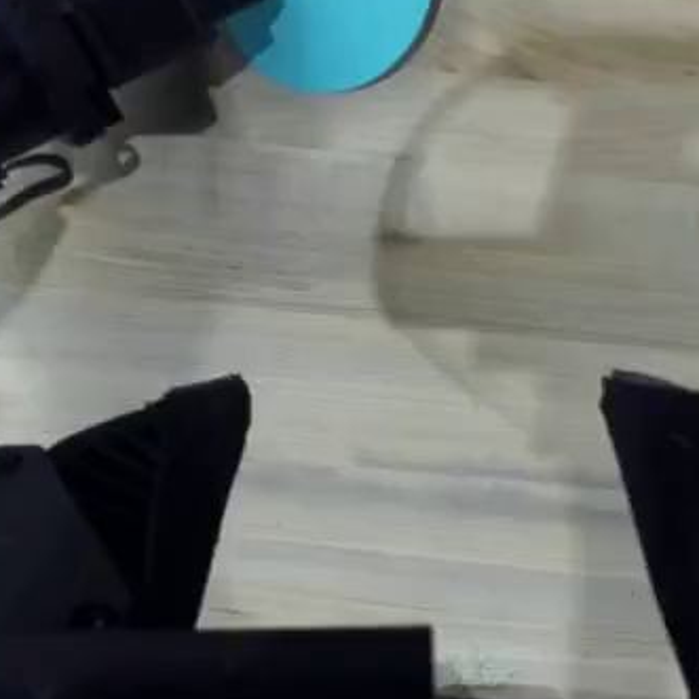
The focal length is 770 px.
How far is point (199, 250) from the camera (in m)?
0.434
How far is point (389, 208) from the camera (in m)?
0.422
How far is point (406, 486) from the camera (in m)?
0.462
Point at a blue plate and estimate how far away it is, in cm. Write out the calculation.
Location: (338, 24)
Opposite edges: (273, 33), (425, 33)
Apparent size = 425 − 273 = 152 px
True size ≈ 7.7 cm
Distance from the camera = focal length × true size ÷ apparent size = 770 × 7.7 ÷ 152 = 39.0 cm
